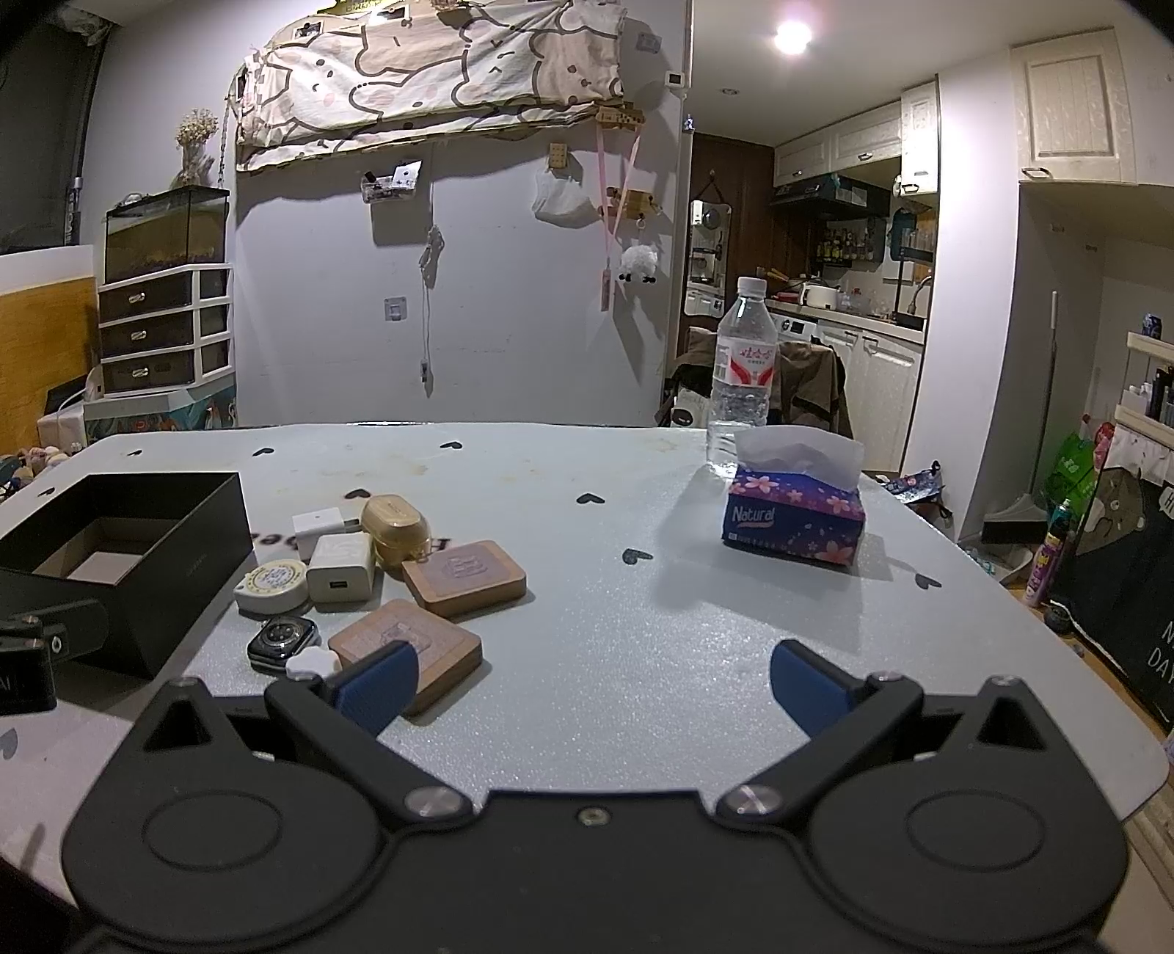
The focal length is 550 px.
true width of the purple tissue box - 6.8cm
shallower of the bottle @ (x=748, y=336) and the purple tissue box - the purple tissue box
